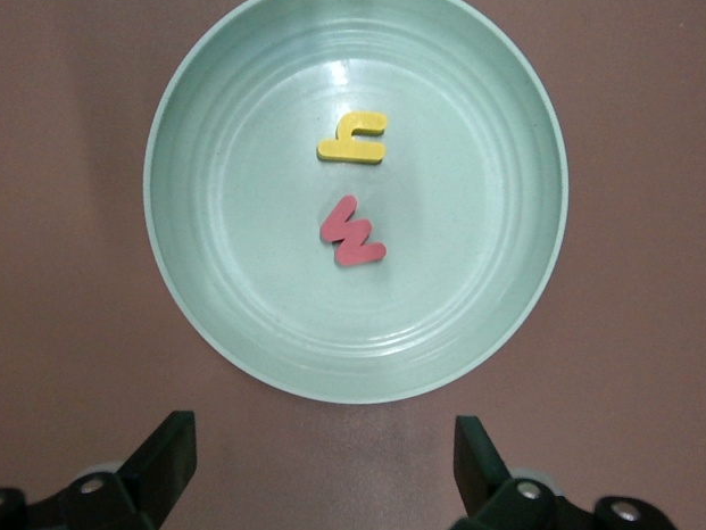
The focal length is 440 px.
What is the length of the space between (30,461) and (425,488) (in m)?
0.213

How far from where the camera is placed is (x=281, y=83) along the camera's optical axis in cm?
21.7

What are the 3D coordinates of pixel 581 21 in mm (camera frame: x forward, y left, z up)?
(233, -121, 130)

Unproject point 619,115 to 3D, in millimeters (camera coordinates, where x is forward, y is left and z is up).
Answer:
(240, -145, 82)

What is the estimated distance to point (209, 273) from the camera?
0.707ft

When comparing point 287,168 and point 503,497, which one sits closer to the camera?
point 503,497

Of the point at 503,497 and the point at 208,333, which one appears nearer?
the point at 503,497

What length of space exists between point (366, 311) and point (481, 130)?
11.1 cm

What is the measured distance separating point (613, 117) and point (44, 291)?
12.32 inches

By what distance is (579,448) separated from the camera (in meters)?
0.255

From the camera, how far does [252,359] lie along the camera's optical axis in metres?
0.209

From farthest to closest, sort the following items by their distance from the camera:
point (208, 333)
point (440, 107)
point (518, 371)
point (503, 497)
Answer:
point (518, 371), point (440, 107), point (208, 333), point (503, 497)

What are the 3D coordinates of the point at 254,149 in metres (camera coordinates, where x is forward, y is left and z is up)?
(0.219, 0.049, 0.057)

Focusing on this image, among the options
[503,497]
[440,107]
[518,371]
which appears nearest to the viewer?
[503,497]

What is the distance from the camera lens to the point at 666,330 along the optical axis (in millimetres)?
254

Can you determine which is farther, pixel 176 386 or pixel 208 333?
pixel 176 386

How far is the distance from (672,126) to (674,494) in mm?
218

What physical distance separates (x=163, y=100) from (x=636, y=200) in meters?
0.250

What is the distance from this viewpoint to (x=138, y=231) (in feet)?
0.729

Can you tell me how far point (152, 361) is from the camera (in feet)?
0.750

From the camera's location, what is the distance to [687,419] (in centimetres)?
26.0

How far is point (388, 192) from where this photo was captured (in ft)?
0.746

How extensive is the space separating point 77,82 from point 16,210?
7.0 cm
